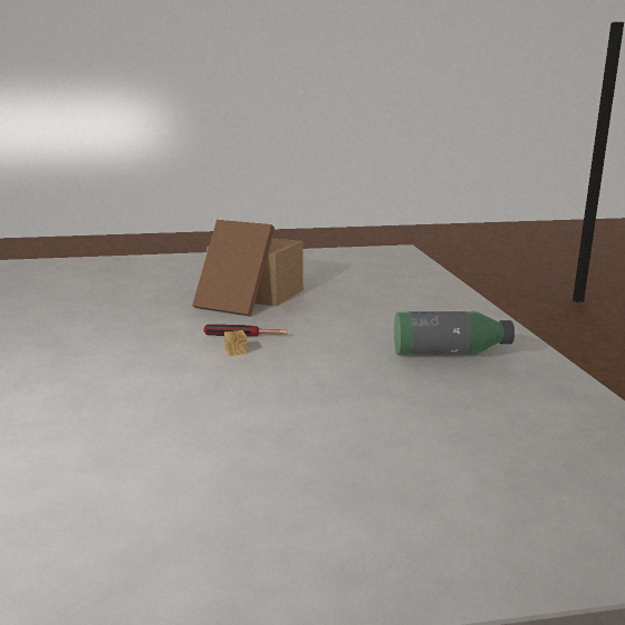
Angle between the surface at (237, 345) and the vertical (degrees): 0
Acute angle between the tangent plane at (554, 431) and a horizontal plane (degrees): 0
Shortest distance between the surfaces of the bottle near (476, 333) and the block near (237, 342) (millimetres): 190
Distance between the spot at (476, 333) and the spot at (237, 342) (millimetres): 296
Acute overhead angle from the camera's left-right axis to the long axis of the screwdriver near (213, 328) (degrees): 5
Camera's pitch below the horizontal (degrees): 19
